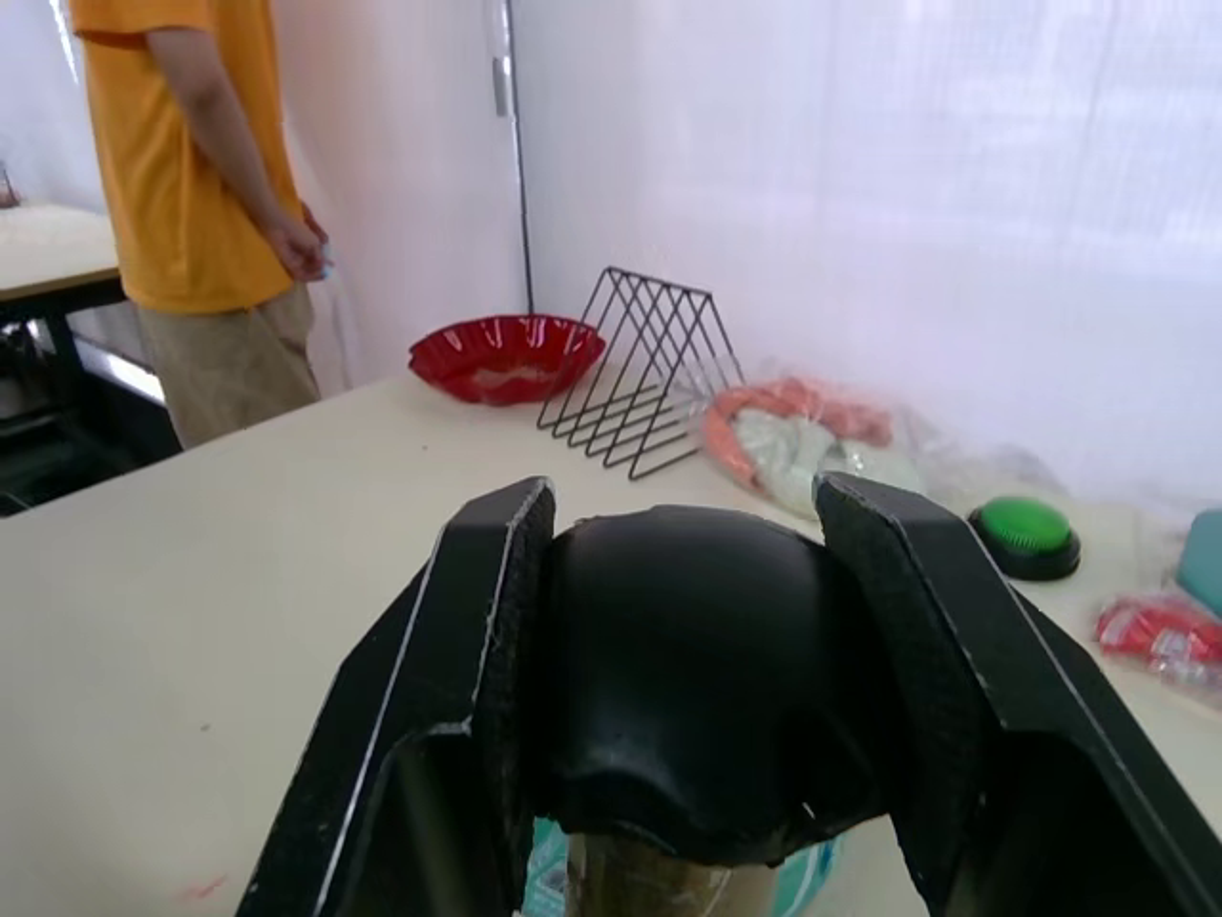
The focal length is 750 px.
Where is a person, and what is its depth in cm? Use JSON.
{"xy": [201, 172], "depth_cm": 103.8}
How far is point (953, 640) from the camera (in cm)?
6.1
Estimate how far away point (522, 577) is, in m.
0.08
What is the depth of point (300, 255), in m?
1.16
